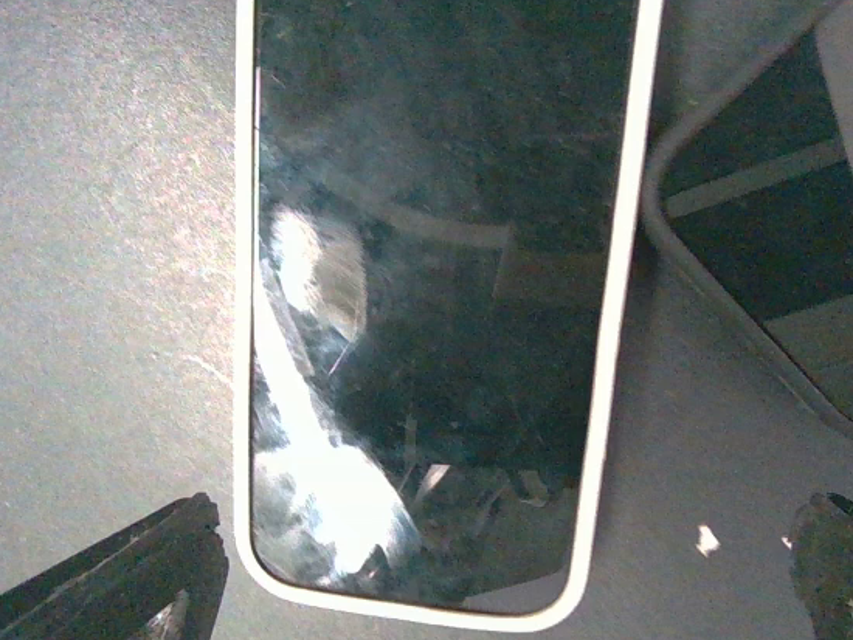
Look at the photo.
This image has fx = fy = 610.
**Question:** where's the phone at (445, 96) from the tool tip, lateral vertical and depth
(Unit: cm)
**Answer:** 1.2 centimeters left, 5.9 centimeters up and 4.9 centimeters forward.

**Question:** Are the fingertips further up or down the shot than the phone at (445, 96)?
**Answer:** Down.

